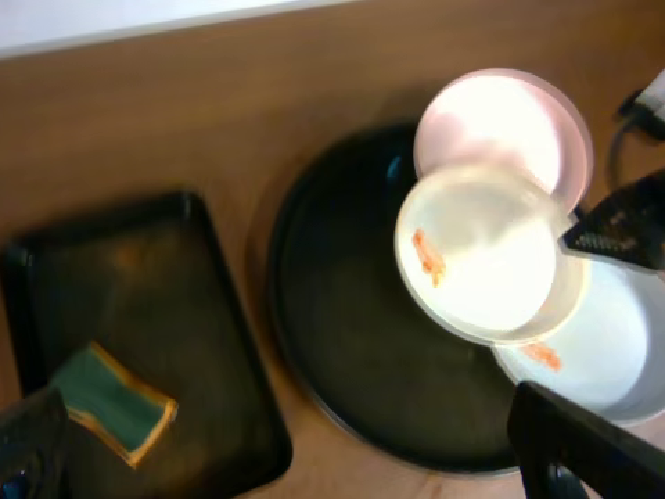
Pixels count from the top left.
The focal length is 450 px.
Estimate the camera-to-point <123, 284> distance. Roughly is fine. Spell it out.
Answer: Four hundred nine millimetres
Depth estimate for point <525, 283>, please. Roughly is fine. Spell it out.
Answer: Four hundred sixty-four millimetres
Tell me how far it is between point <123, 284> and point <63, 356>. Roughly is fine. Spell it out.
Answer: Eighty-one millimetres
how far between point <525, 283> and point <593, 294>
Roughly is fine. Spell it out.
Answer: Eighty-two millimetres
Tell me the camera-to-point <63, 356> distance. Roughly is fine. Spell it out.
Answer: Three hundred seventy-six millimetres
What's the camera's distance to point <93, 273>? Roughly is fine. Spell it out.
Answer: Four hundred seven millimetres
